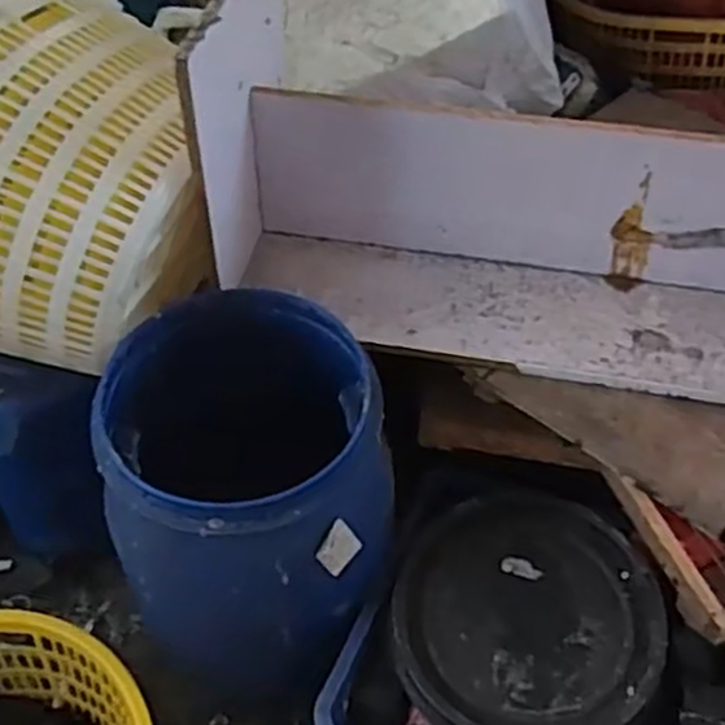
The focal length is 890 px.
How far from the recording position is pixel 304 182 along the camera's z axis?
130.6 cm

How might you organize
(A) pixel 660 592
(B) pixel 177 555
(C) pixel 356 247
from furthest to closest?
(C) pixel 356 247 → (A) pixel 660 592 → (B) pixel 177 555

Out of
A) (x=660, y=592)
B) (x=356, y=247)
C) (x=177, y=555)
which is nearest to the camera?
(x=177, y=555)

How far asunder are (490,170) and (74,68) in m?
0.565

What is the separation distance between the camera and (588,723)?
1.051 meters

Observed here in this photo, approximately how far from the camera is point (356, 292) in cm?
129.6

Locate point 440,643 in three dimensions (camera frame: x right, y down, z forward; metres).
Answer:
(0.096, 0.347, 1.109)

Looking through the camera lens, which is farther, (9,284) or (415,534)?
(415,534)

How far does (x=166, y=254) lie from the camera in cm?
119.4

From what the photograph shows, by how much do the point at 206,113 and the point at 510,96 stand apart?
2.099ft

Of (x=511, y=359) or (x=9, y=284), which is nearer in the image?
(x=9, y=284)

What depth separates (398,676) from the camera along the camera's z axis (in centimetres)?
111.3

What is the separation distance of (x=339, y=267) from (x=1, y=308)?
48.7 cm

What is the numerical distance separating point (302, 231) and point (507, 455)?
1.502 ft

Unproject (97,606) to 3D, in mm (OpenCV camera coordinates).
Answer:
(-448, 412, 1511)

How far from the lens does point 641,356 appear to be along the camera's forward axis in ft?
3.983

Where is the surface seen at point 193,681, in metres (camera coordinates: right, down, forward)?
(-0.270, 0.509, 1.430)

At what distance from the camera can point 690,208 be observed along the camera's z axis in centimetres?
120.9

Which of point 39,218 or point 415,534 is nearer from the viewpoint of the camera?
point 39,218

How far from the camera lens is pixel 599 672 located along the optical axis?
108.9 centimetres

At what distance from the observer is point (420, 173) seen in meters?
1.265

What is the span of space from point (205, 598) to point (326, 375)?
317mm

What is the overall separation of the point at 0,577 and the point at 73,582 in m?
0.120
